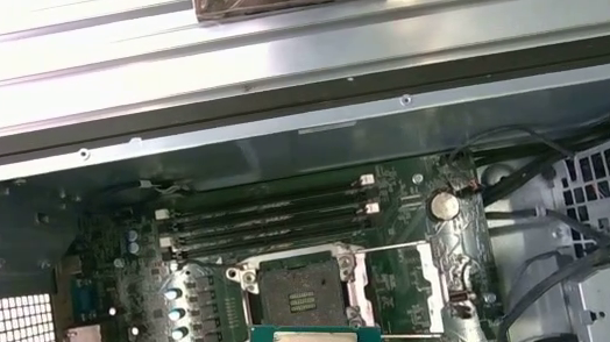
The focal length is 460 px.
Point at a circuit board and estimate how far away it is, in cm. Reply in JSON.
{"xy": [382, 243], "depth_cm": 33.8}
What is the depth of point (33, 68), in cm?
37.9
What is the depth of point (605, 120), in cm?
31.9
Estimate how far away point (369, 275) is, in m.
0.336
